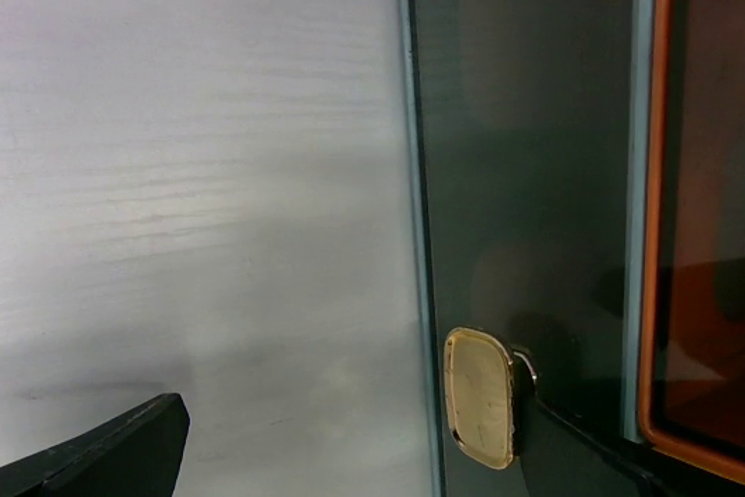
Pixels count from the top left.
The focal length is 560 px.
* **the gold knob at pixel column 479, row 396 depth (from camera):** 15.1 centimetres
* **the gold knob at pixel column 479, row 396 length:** 3.8 centimetres
